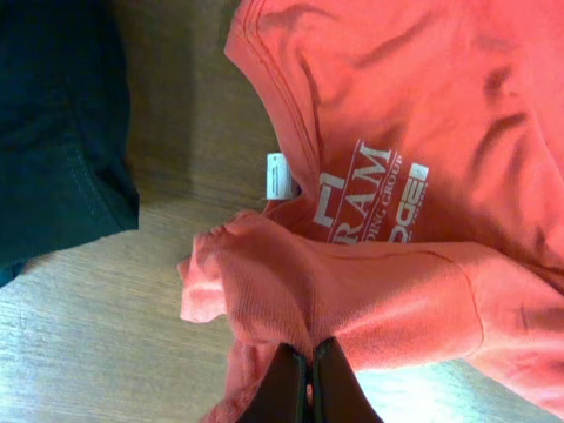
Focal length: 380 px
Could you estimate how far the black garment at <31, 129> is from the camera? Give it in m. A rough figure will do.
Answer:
approx. 0.22 metres
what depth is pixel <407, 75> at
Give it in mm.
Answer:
approx. 284 millimetres
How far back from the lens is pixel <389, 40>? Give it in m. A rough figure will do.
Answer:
approx. 0.28 metres
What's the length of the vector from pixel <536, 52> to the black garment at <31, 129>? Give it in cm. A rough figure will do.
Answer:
approx. 35 centimetres
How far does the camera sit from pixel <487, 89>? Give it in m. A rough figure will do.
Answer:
approx. 0.29 metres
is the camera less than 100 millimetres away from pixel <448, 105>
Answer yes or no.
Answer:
no
